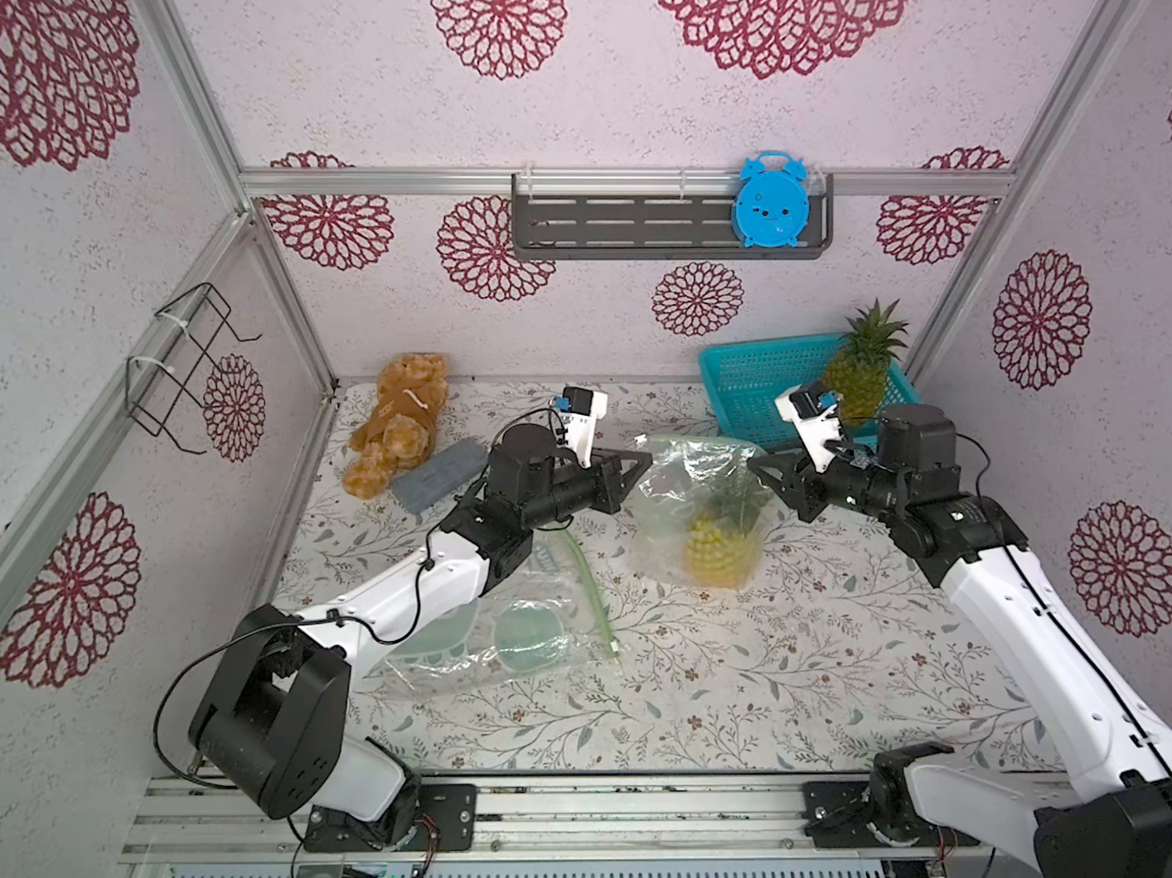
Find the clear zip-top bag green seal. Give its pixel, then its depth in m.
(555, 615), 0.918 m
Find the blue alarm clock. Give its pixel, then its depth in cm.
(772, 200), 90.4 cm
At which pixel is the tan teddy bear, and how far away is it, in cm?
(396, 436), 94.6 cm
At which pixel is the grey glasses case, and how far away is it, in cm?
(424, 484), 103.8 cm
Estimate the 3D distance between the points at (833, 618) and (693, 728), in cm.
27.4
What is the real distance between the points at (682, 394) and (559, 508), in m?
0.602
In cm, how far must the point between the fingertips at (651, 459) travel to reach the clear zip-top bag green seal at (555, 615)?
30.1
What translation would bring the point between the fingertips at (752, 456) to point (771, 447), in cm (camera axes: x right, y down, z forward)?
2.0, -1.1, -1.3
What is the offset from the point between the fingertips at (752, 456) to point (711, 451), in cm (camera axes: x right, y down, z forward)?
-4.8, -0.7, 0.7
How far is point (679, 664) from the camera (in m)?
0.878
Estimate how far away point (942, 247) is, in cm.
106.6
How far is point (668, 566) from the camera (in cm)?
97.6
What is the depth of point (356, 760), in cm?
55.7
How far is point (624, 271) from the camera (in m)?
1.097
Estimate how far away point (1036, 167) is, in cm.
91.5
